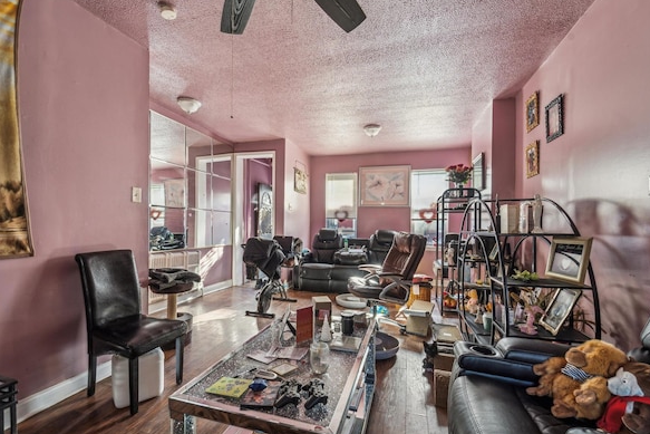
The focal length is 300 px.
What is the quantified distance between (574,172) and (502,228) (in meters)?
0.66

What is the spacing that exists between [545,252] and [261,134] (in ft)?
13.3

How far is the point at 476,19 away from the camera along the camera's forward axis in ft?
6.86

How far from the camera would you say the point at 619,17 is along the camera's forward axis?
1732 mm

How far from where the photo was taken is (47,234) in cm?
176

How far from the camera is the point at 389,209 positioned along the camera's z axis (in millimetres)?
6066

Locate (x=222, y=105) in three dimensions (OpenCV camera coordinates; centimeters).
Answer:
(-127, -137, 364)

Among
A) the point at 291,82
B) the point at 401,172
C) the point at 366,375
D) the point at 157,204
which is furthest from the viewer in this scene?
the point at 401,172

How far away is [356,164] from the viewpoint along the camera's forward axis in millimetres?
6224

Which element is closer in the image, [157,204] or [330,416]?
[330,416]

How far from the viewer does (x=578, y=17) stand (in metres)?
2.08

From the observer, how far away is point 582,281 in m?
1.70

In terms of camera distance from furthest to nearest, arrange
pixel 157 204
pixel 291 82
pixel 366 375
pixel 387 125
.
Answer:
pixel 387 125
pixel 157 204
pixel 291 82
pixel 366 375

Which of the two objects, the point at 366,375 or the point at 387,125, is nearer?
the point at 366,375

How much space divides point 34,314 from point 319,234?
398cm

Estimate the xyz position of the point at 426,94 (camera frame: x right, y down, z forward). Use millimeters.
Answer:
(1102, -1340, 3312)

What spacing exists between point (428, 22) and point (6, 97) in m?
2.60

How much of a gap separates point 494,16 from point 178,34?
224 centimetres

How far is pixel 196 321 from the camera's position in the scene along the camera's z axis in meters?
3.24

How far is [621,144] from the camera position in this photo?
5.58 ft

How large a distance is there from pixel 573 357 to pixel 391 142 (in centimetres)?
455

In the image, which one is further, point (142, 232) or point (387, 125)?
point (387, 125)

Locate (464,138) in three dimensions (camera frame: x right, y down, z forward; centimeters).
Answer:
(232, -130, 508)
